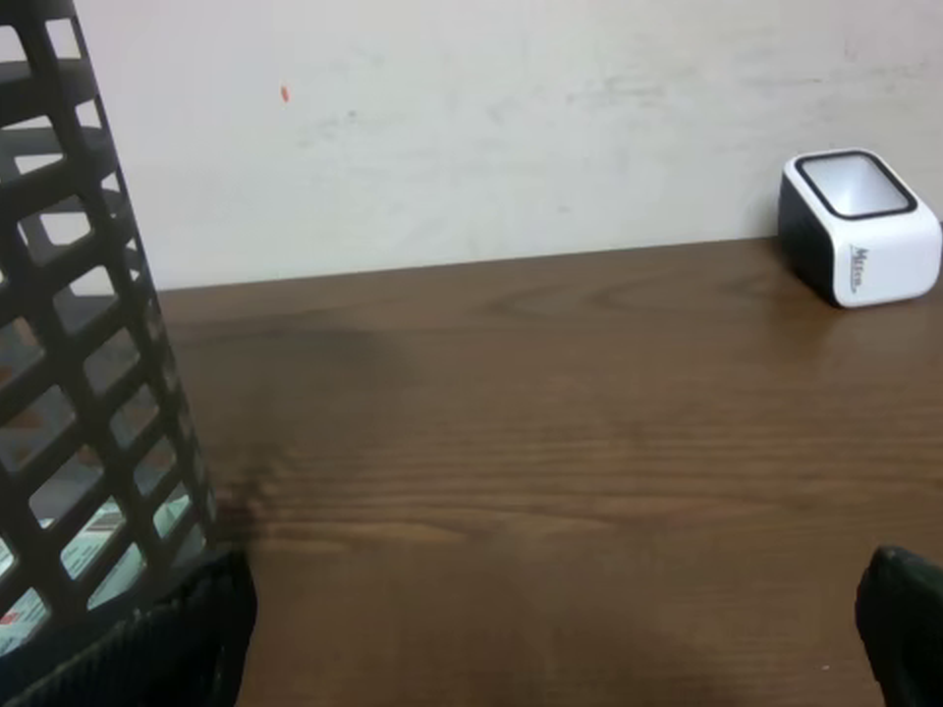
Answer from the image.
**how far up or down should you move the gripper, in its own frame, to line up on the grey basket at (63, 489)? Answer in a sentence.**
You'd move 4.9 cm down.

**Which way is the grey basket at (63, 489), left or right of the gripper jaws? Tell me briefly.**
Left, as far as I can tell.

